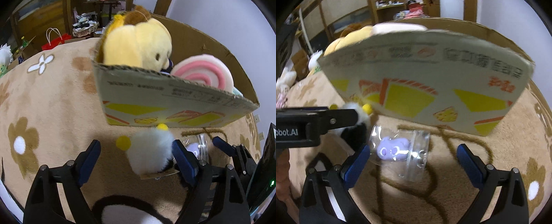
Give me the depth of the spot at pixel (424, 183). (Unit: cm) 9.7 centimeters
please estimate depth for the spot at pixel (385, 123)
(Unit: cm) 14.7 centimeters
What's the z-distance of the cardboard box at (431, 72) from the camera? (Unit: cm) 7.0 centimeters
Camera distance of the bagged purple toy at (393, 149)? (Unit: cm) 11.2 centimeters
